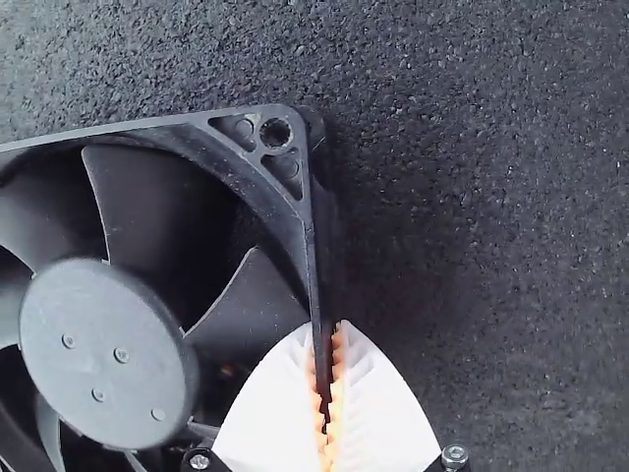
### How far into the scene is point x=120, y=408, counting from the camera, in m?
0.108

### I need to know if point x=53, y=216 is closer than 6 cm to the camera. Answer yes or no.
No.

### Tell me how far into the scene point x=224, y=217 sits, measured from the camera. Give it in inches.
4.8

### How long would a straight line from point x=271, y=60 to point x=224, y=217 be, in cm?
3.7

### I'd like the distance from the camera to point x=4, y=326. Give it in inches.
4.5

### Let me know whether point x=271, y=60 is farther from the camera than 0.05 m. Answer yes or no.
Yes.

